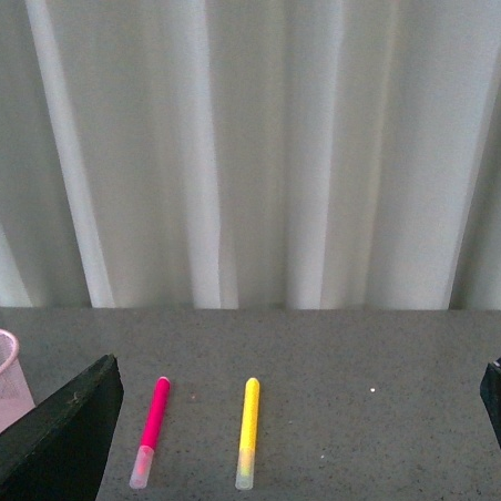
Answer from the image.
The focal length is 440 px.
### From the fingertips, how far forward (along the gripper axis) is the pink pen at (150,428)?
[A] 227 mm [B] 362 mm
A

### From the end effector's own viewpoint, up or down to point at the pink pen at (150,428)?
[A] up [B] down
B

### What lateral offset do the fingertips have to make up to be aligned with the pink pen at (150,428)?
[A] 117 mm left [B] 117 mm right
A

